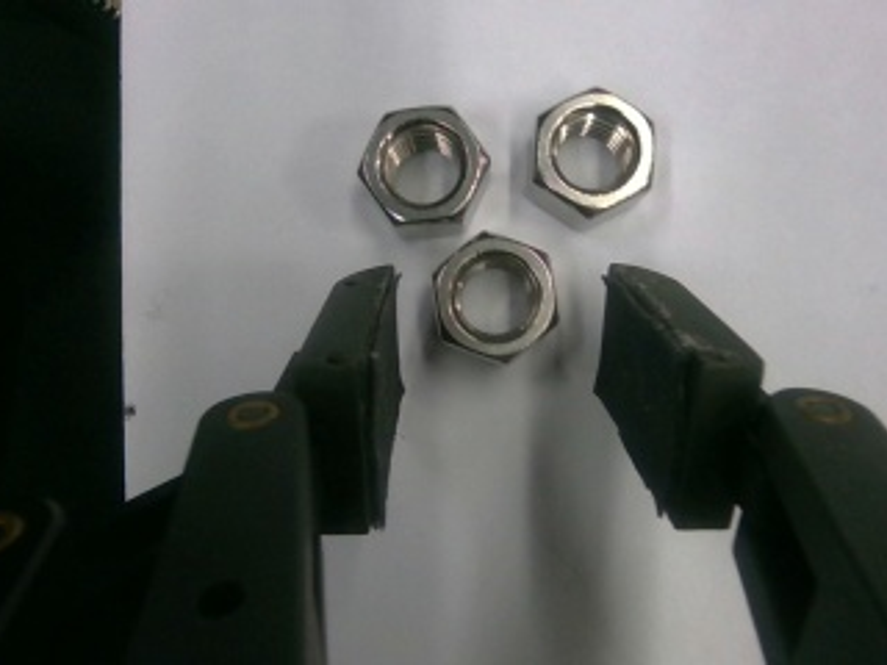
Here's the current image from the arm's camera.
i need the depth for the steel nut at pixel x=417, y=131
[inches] The depth is 4.2 in.
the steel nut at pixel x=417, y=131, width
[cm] Close to 2.2 cm.
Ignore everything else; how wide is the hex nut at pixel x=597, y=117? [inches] 0.8 in, roughly.
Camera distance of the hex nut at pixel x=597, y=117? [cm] About 10.7 cm.
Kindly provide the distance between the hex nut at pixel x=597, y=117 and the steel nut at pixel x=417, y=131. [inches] approx 1.3 in
